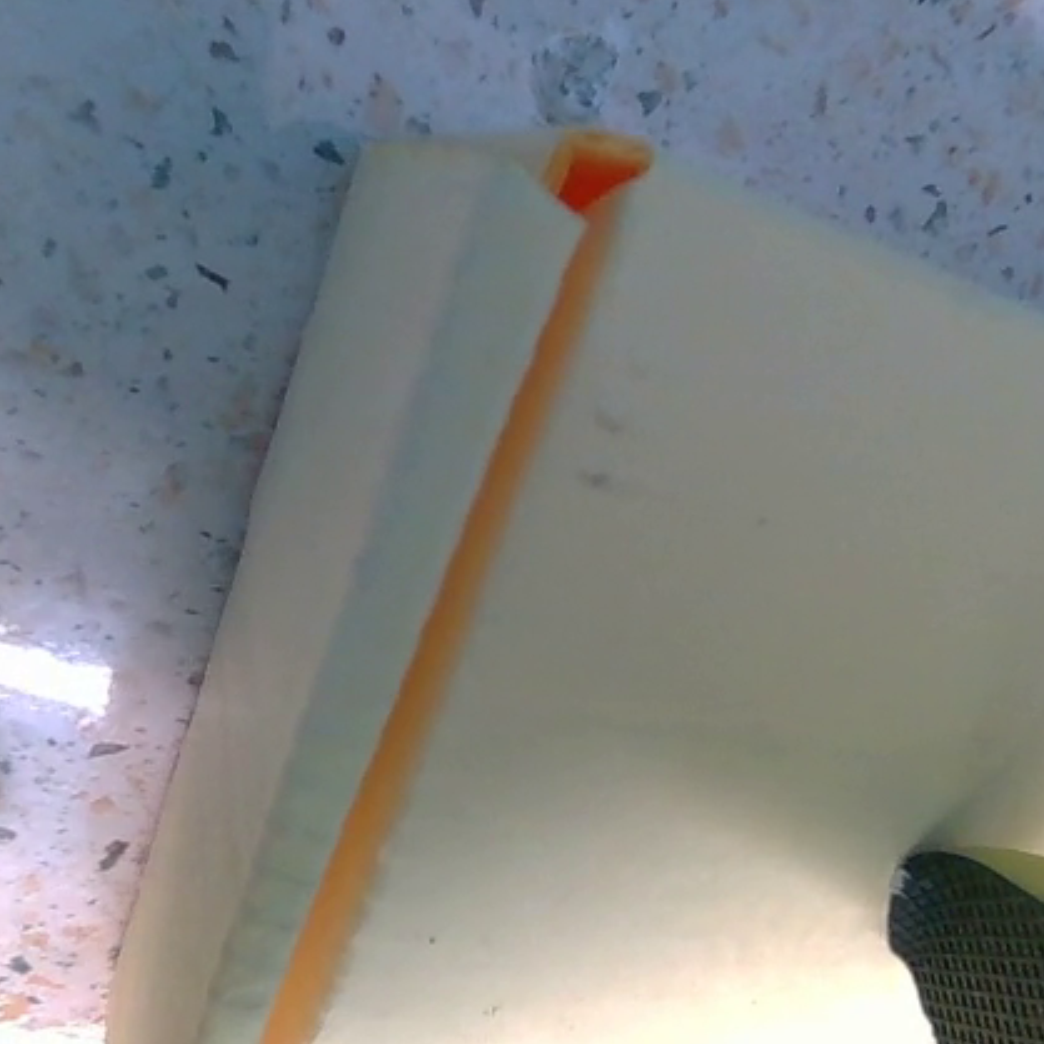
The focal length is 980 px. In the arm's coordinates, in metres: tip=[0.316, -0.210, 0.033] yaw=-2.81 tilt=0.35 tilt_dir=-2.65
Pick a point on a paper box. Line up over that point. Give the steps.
Paper box: pixel (630, 785)
Where the gripper would land: (442, 890)
Gap right in the picture ≈ 0.010 m
Gap up in the picture ≈ 0.022 m
Picture right, in the arm's axes = (cos(yaw), sin(yaw)) = (cos(-2.81), sin(-2.81)) = (-0.946, -0.326)
Picture up, in the arm's axes = (-sin(yaw), cos(yaw)) = (0.326, -0.946)
Move = gap right × picture right + gap up × picture up = 0.010 × (-0.946, -0.326) + 0.022 × (0.326, -0.946) = (-0.002, -0.024) m
New position = tip + move = (0.316, -0.210) + (-0.002, -0.024) = (0.314, -0.234) m
Length of the move = √((-0.002)² + (-0.024)²) = 0.024 m
Lined up before the move (within 0.02 m)? 0.024 ≥ 0.02, so no
